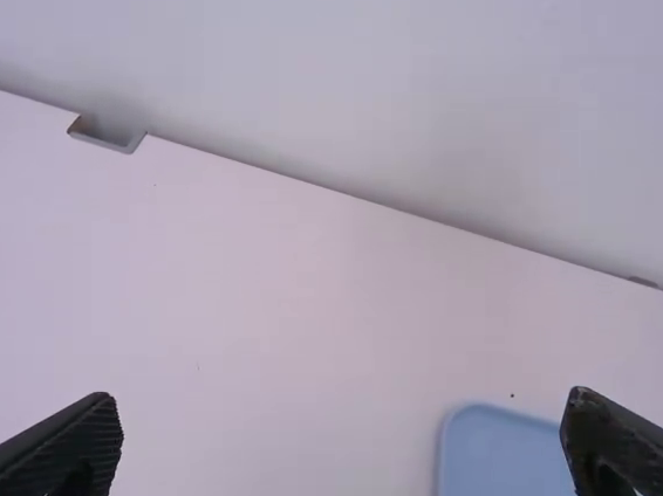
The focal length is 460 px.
the surface at (363, 328) range from camera (mm) = 382
range to the surface at (354, 271) (mm) = 413
the surface at (359, 102) depth from viewpoint (mm) = 399
depth at the surface at (59, 384) (mm) = 309
depth at the surface at (13, 470) (mm) = 66
